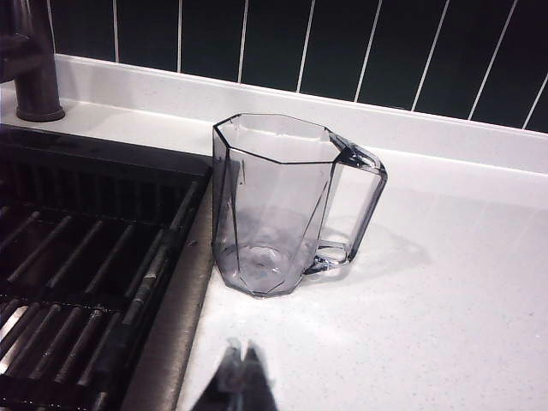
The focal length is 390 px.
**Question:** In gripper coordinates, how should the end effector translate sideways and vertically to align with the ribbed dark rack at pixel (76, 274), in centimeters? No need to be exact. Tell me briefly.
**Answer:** Shift 17 cm left and 15 cm down.

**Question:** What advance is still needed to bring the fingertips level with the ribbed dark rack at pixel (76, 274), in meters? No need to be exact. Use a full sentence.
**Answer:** Only counting the approach direction, the ribbed dark rack at pixel (76, 274) is forward of the fingertip plane by 0.19 m.

